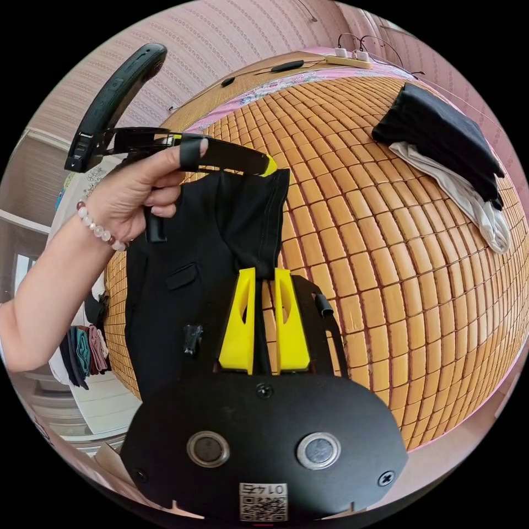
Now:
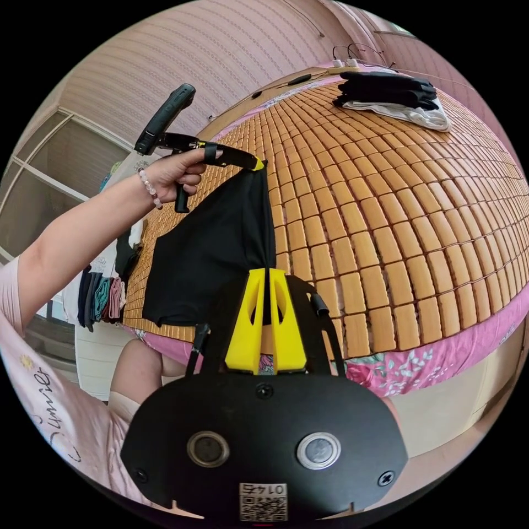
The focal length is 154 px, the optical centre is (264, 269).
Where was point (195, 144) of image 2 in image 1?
moved
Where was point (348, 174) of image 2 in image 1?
[395, 349]
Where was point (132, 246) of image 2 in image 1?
[98, 298]
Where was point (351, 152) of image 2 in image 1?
[409, 302]
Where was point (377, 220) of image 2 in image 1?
[398, 404]
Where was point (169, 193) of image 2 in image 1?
moved
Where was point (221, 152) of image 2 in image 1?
moved
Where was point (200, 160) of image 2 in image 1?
moved
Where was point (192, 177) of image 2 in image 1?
moved
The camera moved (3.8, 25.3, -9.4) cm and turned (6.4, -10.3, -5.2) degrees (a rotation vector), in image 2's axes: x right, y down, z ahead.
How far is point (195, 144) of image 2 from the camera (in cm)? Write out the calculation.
Same point in image 1: it moved, so can't triangulate
Depth by eye ~ 18.1 cm
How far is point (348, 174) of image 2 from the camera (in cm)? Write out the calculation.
Same point in image 1: (395, 349)
Lens distortion: too large to triangulate
Depth by eye ~ 17.8 cm
